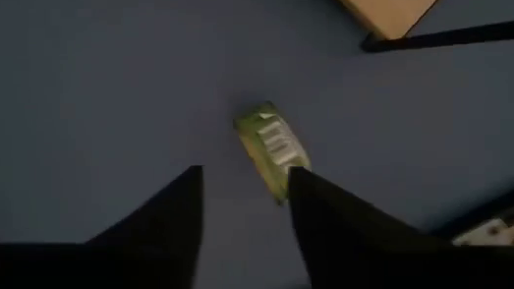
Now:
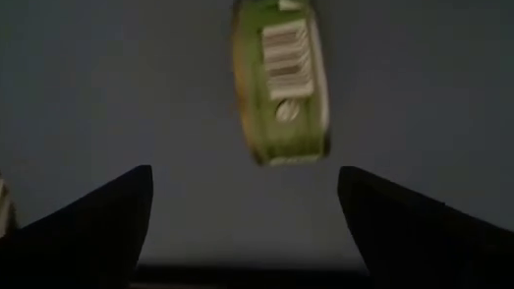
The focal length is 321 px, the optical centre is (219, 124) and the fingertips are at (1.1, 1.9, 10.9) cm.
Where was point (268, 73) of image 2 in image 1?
[270, 152]
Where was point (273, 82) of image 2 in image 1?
[274, 155]
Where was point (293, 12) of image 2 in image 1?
[270, 118]
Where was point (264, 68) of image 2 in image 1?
[267, 150]
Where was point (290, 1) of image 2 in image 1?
[266, 113]
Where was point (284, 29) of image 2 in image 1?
[270, 128]
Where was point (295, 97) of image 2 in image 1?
[289, 159]
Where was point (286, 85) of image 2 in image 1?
[282, 155]
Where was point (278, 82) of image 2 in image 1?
[277, 154]
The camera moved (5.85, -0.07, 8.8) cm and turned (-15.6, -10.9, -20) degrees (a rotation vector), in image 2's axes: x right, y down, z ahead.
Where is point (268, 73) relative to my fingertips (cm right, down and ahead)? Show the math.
Match in image 1: (270, 152)
Lens distortion: small
Corrected for the turn = (270, 152) rotated by (15.6, 10.9, 20) degrees = (337, 93)
Disparity in x = 337 − 268 = 69 px
Pixels from centre = 337 − 219 = 118 px
Depth = (focal length × move right − pixels from centre × move ahead) / disparity = (321 × 5.85 − 118 × 8.8) / 69 = (1877.85 − 1038.4) / 69 = 839.45 / 69 = 12.2 cm
Right of the camera = (x − centre x) × depth / focal length = (268 − 219) × 12.2 / 321 = 1.9 cm
Down from the camera = (y − centre y) × depth / focal length = (73 − 124) × 12.2 / 321 = -1.9 cm
From the fingertips = (right, down, depth) − fingertips = (1.9, -1.9, 12.2) − (1.1, 1.9, 10.9) = (0.8, -3.8, 1.3) cm
Is that point where the fingertips would close? no
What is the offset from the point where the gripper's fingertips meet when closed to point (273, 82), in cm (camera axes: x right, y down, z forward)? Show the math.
Match in image 1: (274, 155)
Lens distortion: small
Corrected for the turn = (274, 155) rotated by (15.6, 10.9, 20) degrees = (340, 97)
Disparity in x = 340 − 273 = 67 px
Pixels from centre = 340 − 219 = 121 px
Depth = (focal length × move right − pixels from centre × move ahead) / disparity = (321 × 5.85 − 121 × 8.8) / 67 = (1877.85 − 1064.8) / 67 = 813.05 / 67 = 12.1 cm
Right of the camera = (x − centre x) × depth / focal length = (273 − 219) × 12.1 / 321 = 2.0 cm
Down from the camera = (y − centre y) × depth / focal length = (82 − 124) × 12.1 / 321 = -1.6 cm
From the fingertips = (right, down, depth) − fingertips = (2.0, -1.6, 12.1) − (1.1, 1.9, 10.9) = (0.9, -3.5, 1.2) cm
Is that point where the fingertips would close? no
